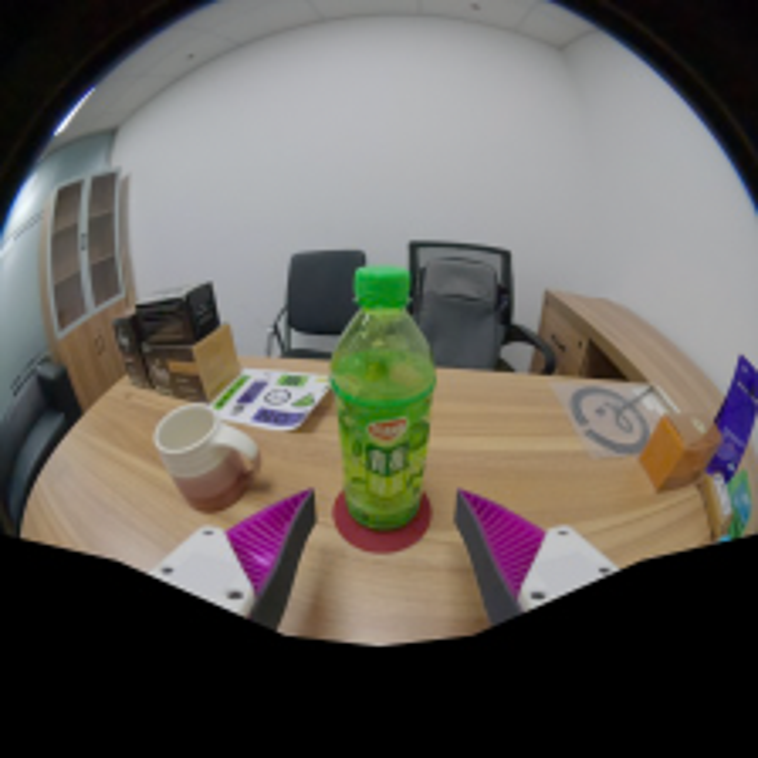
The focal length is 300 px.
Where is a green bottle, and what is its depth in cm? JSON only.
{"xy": [384, 367], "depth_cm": 15.3}
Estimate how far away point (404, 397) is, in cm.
15.7
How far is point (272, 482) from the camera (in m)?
0.276
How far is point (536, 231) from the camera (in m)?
1.175
